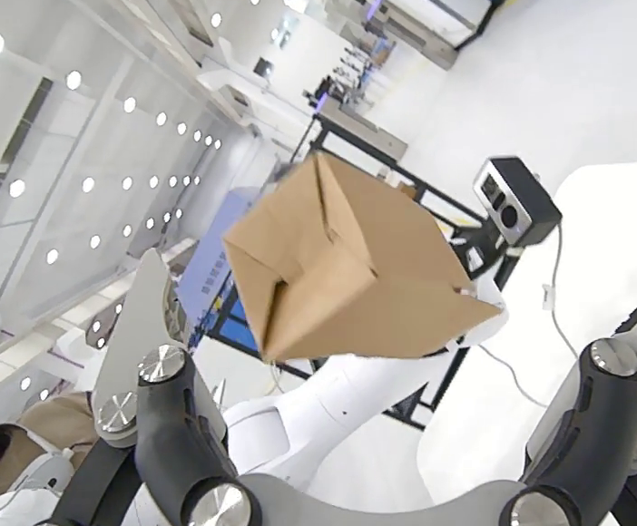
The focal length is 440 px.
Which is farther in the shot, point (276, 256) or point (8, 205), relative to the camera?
point (8, 205)

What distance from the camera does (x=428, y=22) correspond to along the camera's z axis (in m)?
4.157

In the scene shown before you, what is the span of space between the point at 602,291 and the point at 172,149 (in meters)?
6.691

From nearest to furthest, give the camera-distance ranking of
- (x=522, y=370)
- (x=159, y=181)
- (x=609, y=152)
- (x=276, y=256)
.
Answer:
(x=276, y=256) → (x=522, y=370) → (x=609, y=152) → (x=159, y=181)

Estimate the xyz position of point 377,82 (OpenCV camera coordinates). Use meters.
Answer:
(0.655, -2.263, 5.358)

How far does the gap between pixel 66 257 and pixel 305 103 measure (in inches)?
142.62

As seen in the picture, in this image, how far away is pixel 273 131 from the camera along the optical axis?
6093 mm

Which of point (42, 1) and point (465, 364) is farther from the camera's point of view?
point (42, 1)

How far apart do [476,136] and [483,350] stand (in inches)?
101.89

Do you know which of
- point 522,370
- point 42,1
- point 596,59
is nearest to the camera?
point 522,370

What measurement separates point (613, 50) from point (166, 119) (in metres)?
5.812

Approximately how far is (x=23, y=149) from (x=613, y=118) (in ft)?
17.831

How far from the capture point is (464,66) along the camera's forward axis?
413.8 centimetres

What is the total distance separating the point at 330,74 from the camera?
552.2 cm

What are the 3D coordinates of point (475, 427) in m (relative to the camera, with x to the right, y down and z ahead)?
(0.234, 0.259, 0.665)

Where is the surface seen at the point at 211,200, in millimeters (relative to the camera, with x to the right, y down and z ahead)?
(-1578, -872, 6526)

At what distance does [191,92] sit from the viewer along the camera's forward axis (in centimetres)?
630.1

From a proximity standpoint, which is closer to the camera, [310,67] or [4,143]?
[4,143]

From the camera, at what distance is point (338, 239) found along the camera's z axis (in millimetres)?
233

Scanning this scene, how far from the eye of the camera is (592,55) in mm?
1907

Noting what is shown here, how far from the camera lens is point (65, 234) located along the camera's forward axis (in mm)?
5989

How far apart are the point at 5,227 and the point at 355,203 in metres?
6.072

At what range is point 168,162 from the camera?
6.552m
